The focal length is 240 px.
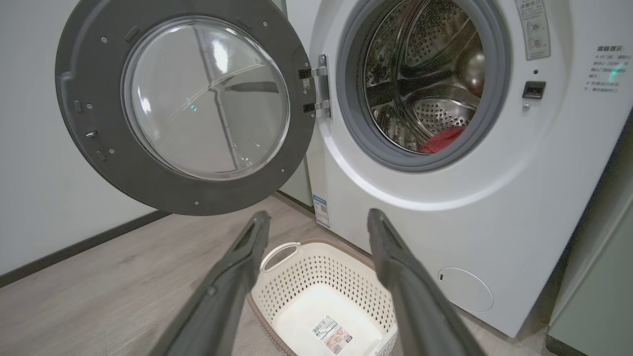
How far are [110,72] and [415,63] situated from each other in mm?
763

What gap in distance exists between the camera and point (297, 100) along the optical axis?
1.808 feet

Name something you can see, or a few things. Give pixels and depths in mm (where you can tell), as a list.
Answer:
- steel drum [430, 55]: 710 mm
- big white front-loading washing machine [445, 218]: 482 mm
- cream perforated plastic basket [316, 269]: 642 mm
- bright red garment [439, 141]

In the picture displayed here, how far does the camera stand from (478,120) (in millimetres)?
378

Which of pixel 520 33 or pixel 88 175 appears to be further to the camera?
pixel 88 175

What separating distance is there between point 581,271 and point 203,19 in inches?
28.69

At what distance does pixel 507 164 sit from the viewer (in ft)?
1.22

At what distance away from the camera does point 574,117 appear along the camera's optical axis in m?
0.28

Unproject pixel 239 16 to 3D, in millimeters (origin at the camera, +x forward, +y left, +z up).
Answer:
(423, 137, 293)

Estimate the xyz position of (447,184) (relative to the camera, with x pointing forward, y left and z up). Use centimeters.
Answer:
(46.8, -25.6, -1.0)

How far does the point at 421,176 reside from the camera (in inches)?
19.99

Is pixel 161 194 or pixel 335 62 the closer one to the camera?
pixel 161 194

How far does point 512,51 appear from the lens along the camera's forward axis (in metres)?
0.31

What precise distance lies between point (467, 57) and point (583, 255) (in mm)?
547

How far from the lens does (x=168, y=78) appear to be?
0.40 m

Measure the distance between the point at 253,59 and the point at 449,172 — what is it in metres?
0.43

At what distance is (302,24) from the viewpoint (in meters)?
0.54

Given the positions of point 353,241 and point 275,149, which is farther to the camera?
point 353,241
